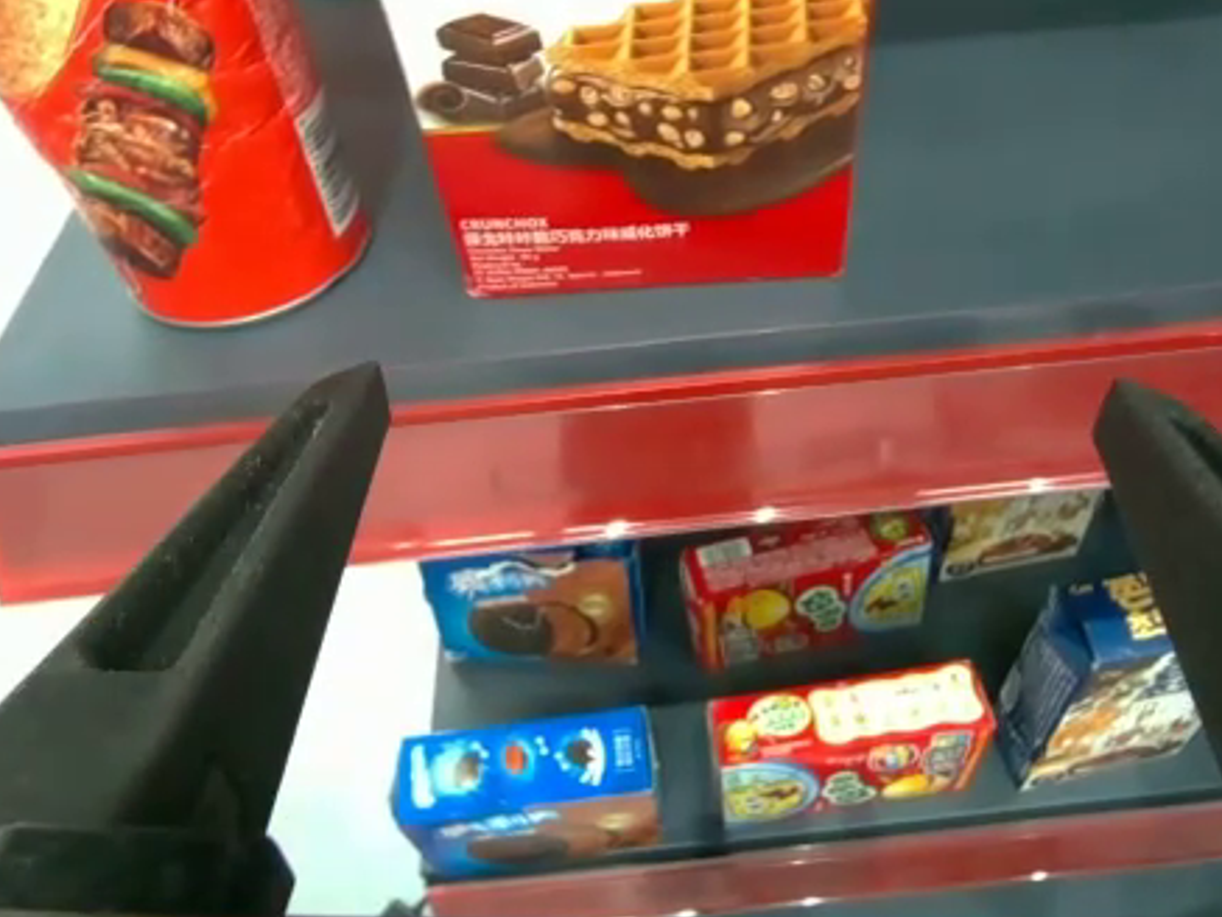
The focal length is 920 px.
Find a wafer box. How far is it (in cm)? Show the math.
Pixel: (633, 68)
Edges: (420, 118), (857, 118)
Size in the image = 857 - 420 = 437 px
Real size ≈ 9.1 cm
Depth = focal length * real size / size in the image = 920 * 9.1 / 437 = 19.2 cm
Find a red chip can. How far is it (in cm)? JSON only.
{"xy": [130, 37], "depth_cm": 17.7}
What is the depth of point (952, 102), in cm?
27.5
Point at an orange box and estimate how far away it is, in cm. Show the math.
Pixel: (845, 742)
Edges: (719, 764), (995, 719)
Size in the image = sqrt((995 - 719)^2 + (764 - 719)^2) = 280 px
Real size ≈ 14.2 cm
Depth = focal length * real size / size in the image = 920 * 14.2 / 280 = 46.7 cm
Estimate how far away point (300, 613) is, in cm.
9.9
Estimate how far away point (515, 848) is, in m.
0.482
